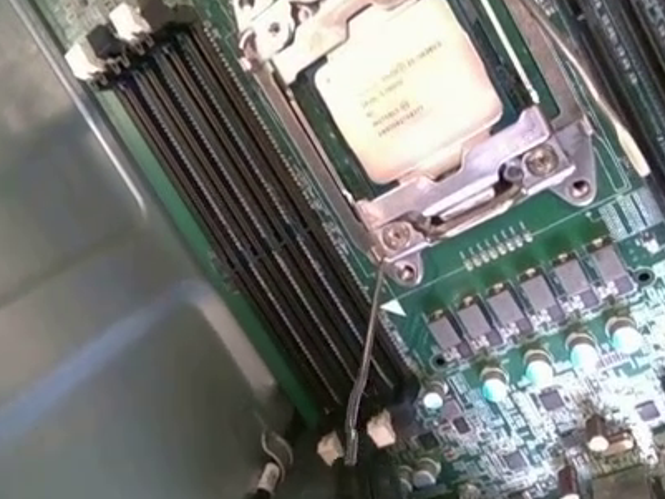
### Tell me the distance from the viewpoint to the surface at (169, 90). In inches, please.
8 inches

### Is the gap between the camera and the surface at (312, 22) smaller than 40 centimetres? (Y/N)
Y

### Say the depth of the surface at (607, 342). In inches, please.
8 inches

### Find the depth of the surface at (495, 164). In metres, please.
0.18 metres

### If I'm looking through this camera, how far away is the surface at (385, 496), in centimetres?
13 centimetres

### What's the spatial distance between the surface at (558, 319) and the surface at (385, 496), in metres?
0.10 metres

